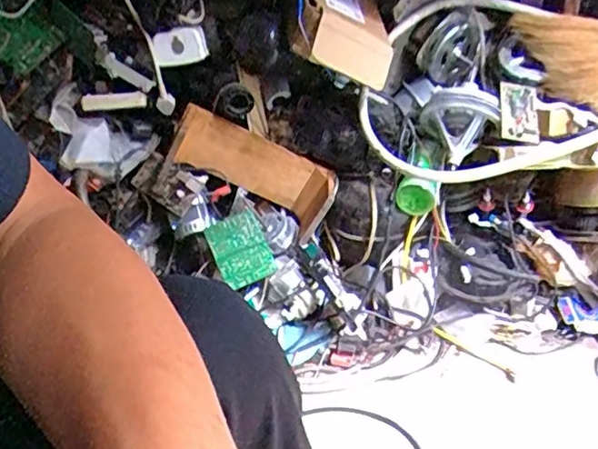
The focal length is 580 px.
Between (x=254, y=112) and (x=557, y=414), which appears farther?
(x=254, y=112)

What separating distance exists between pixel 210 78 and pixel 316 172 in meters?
0.249

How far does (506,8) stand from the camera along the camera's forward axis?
3.292 feet

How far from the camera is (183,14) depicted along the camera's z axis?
973 millimetres

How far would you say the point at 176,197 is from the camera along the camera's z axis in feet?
3.370

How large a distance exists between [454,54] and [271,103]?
34.3 centimetres

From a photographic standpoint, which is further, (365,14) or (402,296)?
(402,296)

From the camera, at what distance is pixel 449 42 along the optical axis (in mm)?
1038

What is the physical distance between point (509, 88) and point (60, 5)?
77.5cm

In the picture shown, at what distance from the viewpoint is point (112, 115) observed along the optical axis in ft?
3.375

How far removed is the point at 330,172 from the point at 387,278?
22.4cm

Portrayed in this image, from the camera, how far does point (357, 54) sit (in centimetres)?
90.5

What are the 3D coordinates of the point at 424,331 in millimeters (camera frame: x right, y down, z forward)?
(219, 186, 1009)

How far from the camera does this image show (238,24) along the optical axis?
39.00 inches

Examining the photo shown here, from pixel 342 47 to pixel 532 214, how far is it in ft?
1.473

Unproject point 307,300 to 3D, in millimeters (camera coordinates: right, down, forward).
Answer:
(15, 132, 1006)

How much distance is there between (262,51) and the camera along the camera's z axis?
989 mm

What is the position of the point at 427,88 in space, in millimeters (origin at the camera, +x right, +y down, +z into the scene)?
(236, -250, 1065)

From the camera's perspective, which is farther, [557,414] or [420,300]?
[420,300]

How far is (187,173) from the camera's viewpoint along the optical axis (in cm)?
104.5

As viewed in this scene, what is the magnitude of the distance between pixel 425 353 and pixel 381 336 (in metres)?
0.080
